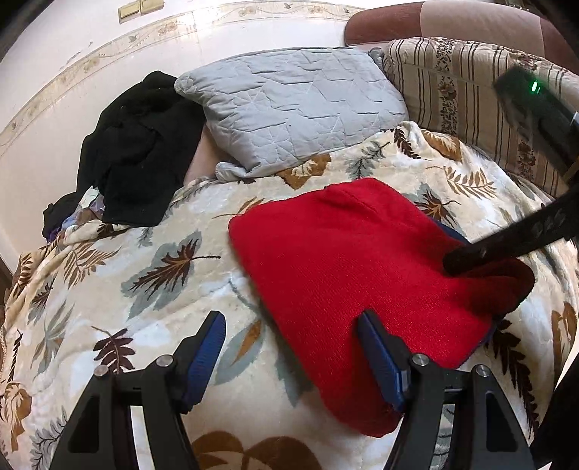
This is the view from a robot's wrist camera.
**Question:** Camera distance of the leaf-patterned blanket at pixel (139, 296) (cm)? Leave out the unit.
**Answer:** 25.2

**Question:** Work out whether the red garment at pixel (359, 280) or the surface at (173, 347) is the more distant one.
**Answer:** surface at (173, 347)

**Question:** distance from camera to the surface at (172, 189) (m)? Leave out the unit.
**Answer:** 0.465

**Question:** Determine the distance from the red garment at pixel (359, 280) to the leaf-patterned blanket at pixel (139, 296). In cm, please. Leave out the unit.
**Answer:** 26.8

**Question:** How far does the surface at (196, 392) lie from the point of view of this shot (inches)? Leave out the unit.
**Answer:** 2.6

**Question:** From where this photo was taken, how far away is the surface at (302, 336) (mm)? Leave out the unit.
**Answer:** 143

